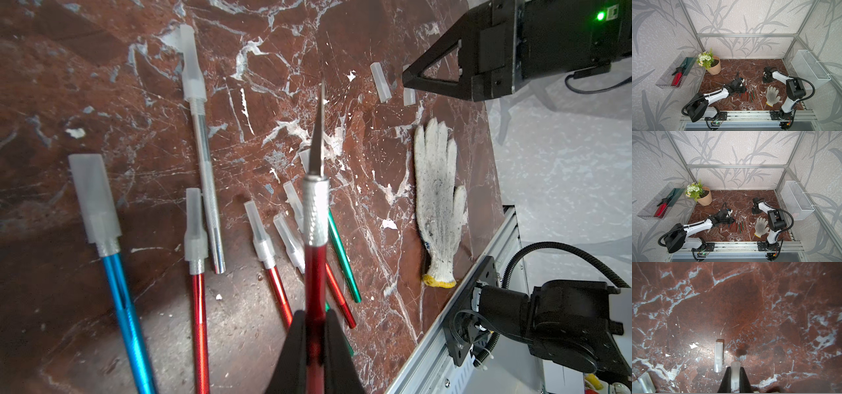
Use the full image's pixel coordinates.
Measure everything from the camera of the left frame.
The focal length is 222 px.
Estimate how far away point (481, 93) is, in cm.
18.0
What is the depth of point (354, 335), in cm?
21.4
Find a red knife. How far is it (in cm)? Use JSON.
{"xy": [316, 272], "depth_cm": 7.5}
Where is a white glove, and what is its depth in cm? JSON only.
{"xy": [438, 191], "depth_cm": 31.6}
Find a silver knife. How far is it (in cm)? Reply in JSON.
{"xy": [208, 191], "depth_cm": 13.9}
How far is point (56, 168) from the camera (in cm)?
10.7
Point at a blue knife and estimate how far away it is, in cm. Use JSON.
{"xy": [120, 290], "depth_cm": 11.2}
